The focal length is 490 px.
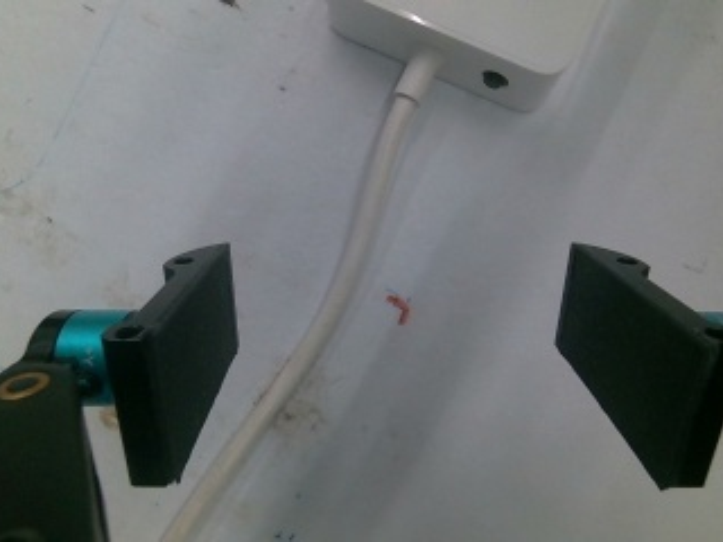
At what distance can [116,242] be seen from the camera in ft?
0.597

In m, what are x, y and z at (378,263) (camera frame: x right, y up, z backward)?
(0.006, 0.003, -0.174)

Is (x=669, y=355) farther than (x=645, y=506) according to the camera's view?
No

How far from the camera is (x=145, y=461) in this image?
0.076 metres

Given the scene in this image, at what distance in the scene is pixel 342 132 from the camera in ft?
0.587

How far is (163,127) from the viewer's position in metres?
0.184

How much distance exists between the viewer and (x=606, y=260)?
97 mm

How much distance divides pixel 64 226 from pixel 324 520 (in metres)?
0.145

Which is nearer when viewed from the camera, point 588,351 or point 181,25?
point 588,351

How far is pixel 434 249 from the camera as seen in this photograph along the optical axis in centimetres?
17.3

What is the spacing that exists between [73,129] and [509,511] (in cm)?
21.3

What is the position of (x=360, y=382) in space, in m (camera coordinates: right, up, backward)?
(0.000, -0.039, -0.171)

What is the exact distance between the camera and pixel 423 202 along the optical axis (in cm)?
17.5

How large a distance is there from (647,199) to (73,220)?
20.9cm

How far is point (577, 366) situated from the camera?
0.110m

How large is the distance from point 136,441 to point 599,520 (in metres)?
0.154
